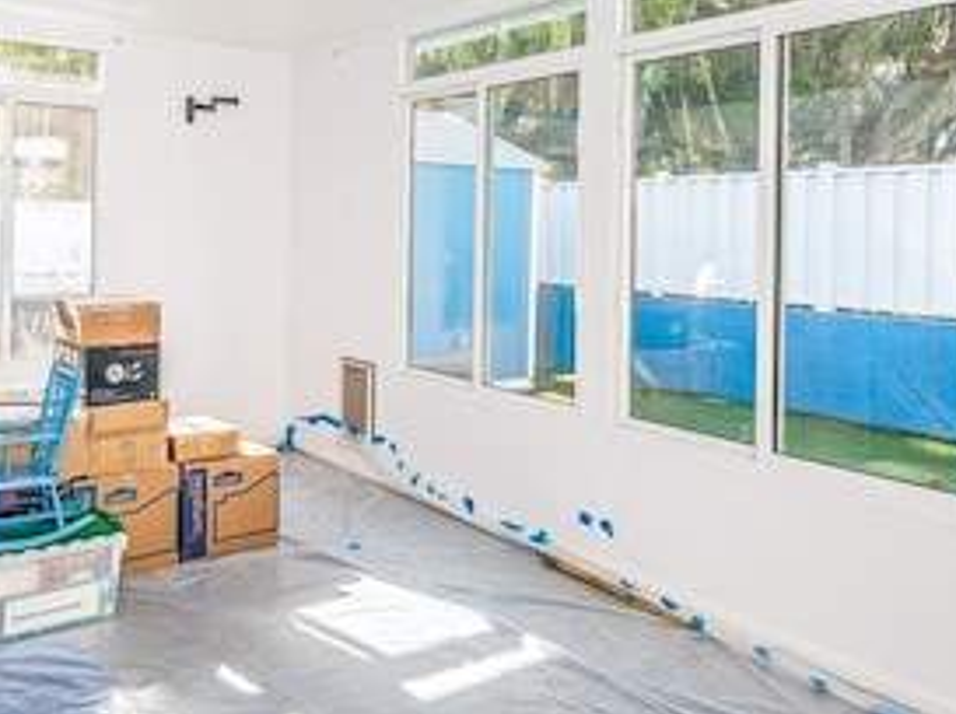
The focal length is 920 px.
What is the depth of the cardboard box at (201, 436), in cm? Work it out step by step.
Edge pixels: (169, 443), (243, 434)
Physical size ≈ 31.4 cm
Apparent size = sqrt((243 - 169)^2 + (443 - 434)^2) = 75 px
Depth = focal length * physical size / apparent size = 920 * 31.4 / 75 = 385.2 cm
